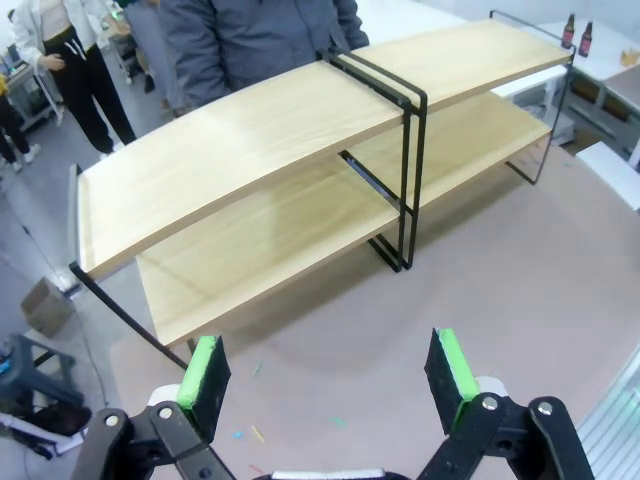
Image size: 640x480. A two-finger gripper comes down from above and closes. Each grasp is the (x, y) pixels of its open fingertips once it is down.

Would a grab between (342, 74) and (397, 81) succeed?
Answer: No

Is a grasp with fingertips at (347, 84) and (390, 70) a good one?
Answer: Yes

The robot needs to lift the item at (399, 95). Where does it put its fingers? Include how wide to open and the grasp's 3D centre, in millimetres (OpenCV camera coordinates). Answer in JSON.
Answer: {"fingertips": [[346, 86], [391, 70]], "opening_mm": 75, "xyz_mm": [67, -225, 449]}

